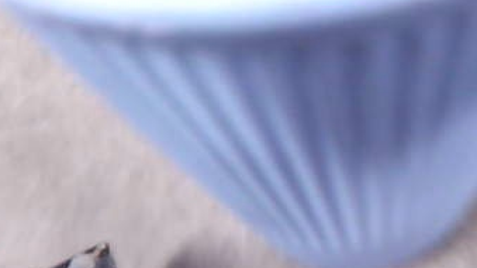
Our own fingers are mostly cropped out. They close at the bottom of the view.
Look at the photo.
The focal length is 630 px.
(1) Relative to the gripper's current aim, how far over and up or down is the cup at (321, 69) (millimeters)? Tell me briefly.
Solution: Just 1 mm to the left and 60 mm up.
